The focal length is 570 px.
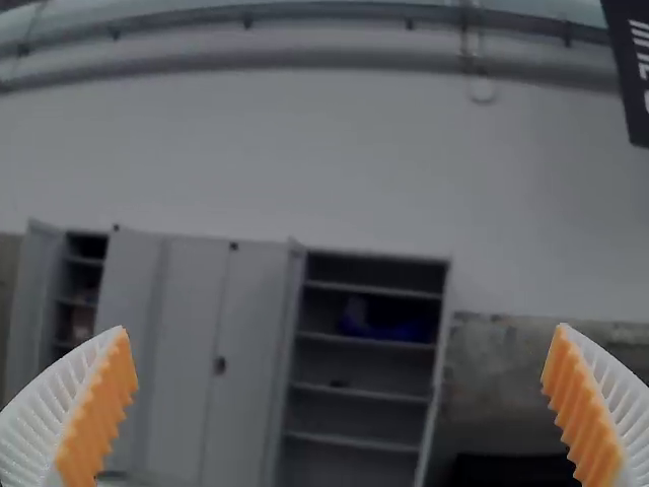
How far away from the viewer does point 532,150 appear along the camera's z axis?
4070 millimetres

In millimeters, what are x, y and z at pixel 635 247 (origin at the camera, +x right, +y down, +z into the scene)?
(2402, -54, 3832)

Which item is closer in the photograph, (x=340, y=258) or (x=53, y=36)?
(x=340, y=258)

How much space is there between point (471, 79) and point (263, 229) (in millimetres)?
2055

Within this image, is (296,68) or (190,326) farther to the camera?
(296,68)

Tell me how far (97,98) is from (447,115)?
319.8cm

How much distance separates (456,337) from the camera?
3.993 metres

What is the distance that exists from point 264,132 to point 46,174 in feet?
7.233

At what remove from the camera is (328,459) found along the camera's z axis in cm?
394.8

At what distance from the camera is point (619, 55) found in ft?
9.379

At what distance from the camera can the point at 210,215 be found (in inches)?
170.09

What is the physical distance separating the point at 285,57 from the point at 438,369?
2.810 meters

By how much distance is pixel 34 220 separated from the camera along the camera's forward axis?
3.656 metres

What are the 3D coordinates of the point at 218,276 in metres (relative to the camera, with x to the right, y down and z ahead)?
(-0.774, 0.154, 3.778)

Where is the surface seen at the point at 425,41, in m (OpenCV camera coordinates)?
(0.772, -1.760, 4.291)

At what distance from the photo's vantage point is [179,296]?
3799mm

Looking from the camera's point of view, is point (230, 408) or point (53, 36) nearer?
point (230, 408)

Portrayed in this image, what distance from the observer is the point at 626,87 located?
2970mm

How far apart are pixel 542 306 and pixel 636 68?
191.6cm

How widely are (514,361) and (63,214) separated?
400.4 cm

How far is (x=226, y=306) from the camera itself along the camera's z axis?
12.268ft
